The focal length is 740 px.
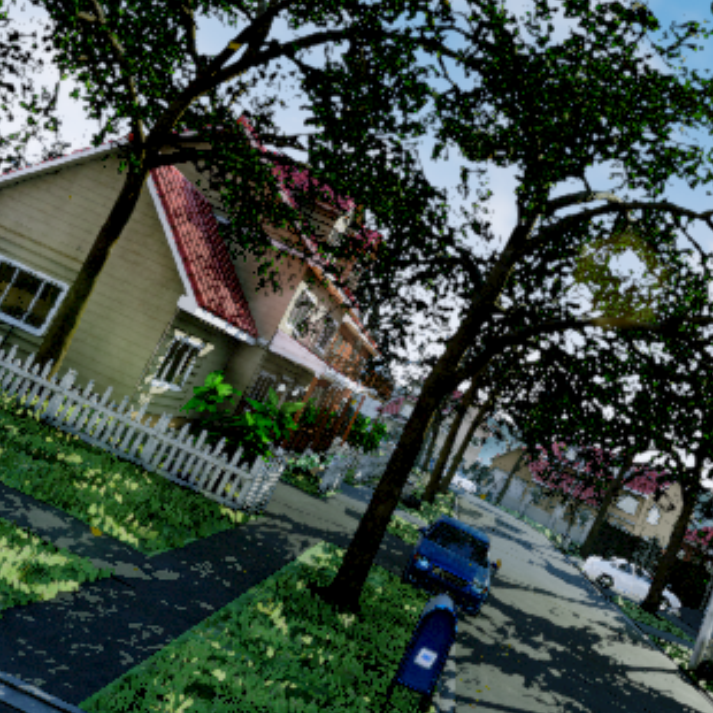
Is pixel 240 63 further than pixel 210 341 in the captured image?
No

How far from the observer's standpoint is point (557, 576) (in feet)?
97.7

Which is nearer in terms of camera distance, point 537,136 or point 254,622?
point 254,622

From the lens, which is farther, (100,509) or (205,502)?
(205,502)

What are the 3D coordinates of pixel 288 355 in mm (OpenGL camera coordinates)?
(-1908, 106, -23834)

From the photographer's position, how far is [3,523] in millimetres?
8997

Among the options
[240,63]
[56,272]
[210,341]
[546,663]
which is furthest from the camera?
[210,341]

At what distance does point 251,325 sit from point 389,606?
485 inches

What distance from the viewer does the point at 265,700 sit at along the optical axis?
24.1 ft

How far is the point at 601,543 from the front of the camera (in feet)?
172

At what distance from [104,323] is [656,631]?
2068cm

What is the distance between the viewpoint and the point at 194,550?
11.4 m

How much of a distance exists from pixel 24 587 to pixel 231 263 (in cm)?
1713

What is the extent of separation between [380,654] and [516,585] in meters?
13.5

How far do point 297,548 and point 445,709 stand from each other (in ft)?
17.7

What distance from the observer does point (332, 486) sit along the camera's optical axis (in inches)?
951

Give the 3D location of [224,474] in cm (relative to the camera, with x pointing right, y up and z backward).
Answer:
(-237, -222, -1494)

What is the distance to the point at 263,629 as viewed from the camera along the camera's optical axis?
9.21m

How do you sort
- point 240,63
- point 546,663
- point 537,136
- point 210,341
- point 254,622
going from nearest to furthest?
point 254,622
point 537,136
point 546,663
point 240,63
point 210,341

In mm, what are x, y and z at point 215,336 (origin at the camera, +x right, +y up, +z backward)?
(-3815, 634, -22075)

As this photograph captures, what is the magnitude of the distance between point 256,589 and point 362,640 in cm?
159

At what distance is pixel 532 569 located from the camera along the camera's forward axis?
2825 cm

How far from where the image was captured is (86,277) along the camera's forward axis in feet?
54.4
